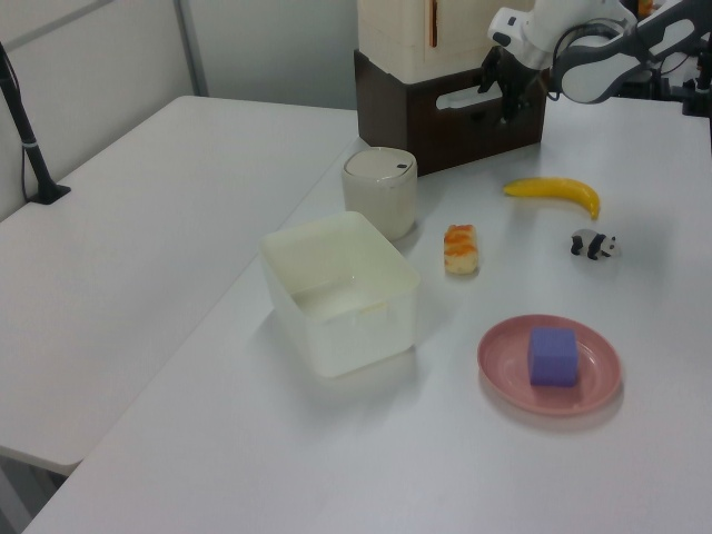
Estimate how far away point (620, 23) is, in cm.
107.5
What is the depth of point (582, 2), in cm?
105.3
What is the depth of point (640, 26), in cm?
97.8
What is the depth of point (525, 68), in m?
1.21
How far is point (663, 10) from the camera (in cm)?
95.3
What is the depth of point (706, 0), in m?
0.91
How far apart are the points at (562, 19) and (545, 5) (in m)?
0.04
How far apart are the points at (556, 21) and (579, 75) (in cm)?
10.8
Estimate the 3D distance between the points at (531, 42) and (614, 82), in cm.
17.5
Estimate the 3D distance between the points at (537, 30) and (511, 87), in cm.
15.3
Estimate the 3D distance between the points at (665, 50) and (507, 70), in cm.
30.8
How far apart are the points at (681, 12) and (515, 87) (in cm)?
36.1
